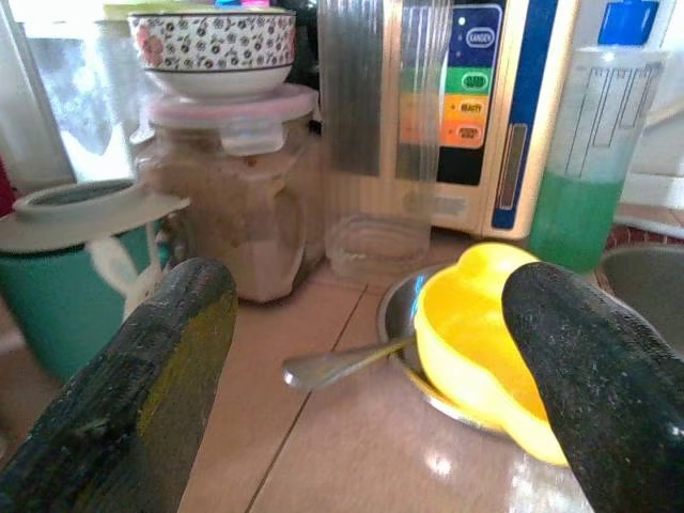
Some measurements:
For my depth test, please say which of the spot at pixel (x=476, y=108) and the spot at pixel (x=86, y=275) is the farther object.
The spot at pixel (x=476, y=108).

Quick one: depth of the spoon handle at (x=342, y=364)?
20.7 cm.

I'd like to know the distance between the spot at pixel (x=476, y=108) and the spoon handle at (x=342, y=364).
23.2 cm.

